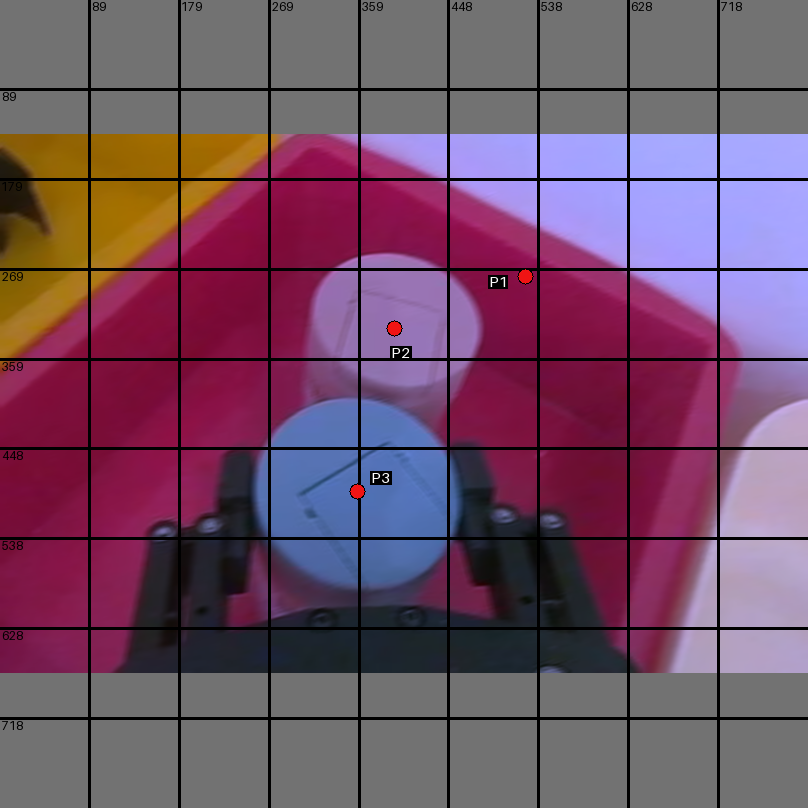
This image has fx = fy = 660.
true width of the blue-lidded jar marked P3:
5.1 centimeters
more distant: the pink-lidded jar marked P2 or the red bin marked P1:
the red bin
